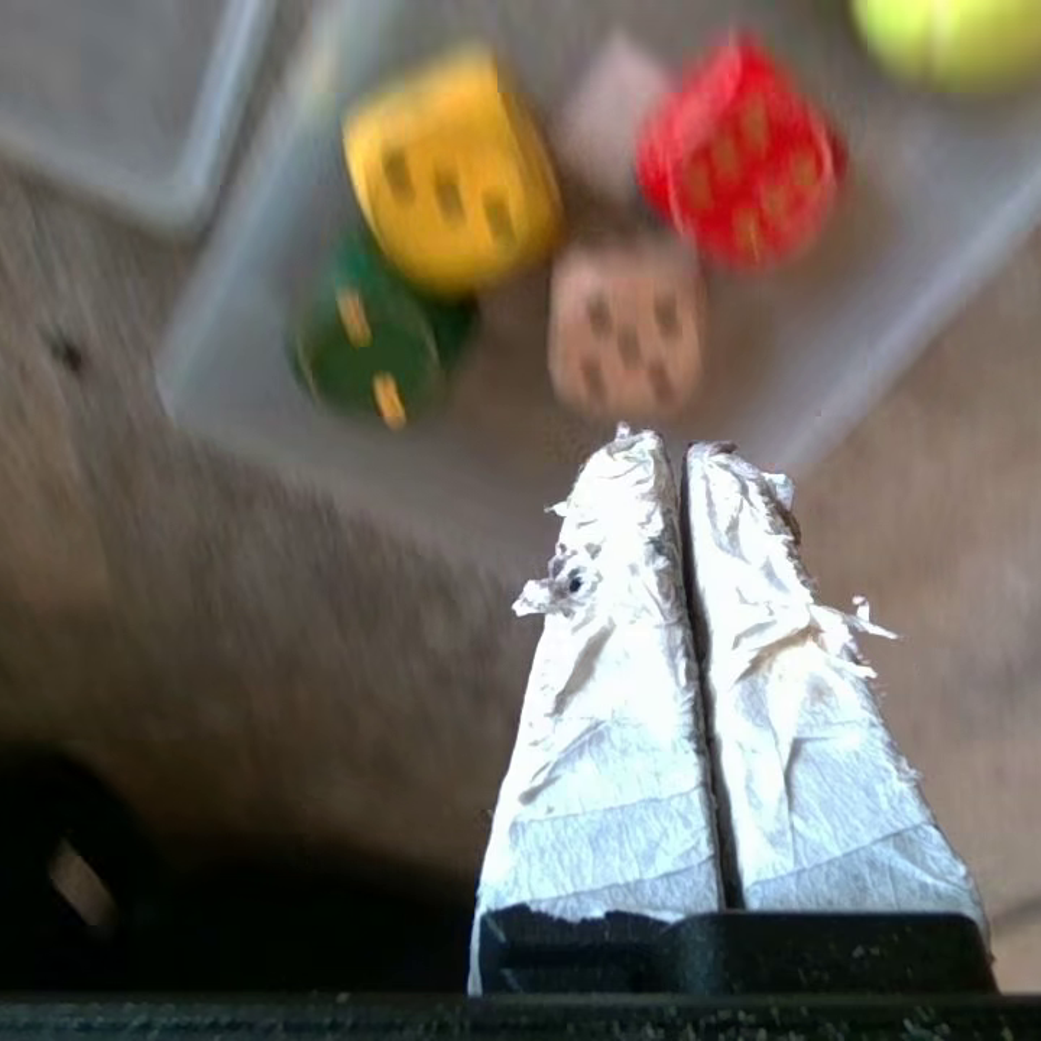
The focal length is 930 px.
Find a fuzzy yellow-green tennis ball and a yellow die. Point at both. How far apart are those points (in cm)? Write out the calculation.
Fuzzy yellow-green tennis ball: at (959, 45), depth ~ 23.0 cm
Yellow die: at (446, 149), depth ~ 25.1 cm
Gap in the image plane ~ 13.2 cm
Depth gap = 25.1 - 23.0 = 2.1 cm
Total distance = sqrt(gap in the image plane**2 + depth gap**2) = sqrt(13.2**2 + 2.1**2) = 13.4 cm
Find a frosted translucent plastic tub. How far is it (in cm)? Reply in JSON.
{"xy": [966, 168], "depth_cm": 30.1}
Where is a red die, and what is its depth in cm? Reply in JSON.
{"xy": [740, 156], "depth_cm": 25.9}
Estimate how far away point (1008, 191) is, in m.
0.305
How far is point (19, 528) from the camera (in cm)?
37.6
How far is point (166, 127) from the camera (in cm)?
29.2
